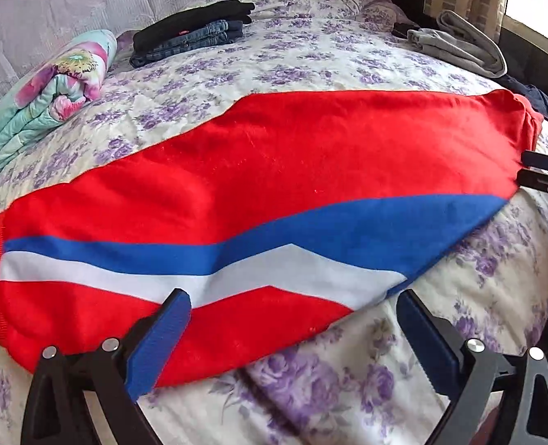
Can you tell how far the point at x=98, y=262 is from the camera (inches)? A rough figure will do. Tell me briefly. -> The depth of the point at x=98, y=262 is 4in.
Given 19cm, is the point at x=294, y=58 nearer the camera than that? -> no
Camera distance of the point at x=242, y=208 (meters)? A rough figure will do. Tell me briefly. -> Relative to the camera, the point at x=242, y=208 sits at a depth of 0.15m.
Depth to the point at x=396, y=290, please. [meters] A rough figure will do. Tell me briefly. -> The z-distance from the camera to the point at x=396, y=290 is 0.12m.
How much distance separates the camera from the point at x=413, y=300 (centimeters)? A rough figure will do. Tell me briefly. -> The point at x=413, y=300 appears at a camera distance of 9cm.
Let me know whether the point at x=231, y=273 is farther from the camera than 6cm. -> yes
